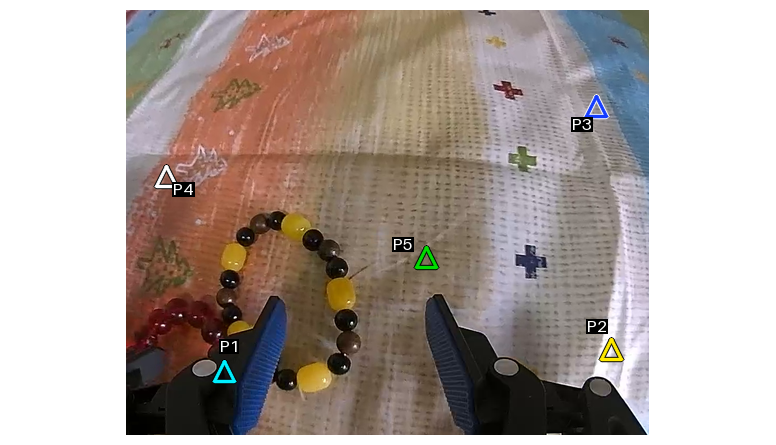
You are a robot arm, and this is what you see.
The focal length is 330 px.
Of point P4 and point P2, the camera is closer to point P2.
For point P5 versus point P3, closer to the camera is point P5.
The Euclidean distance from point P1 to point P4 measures 16.4cm.
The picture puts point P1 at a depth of 7.2cm.
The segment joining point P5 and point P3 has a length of 16.7cm.
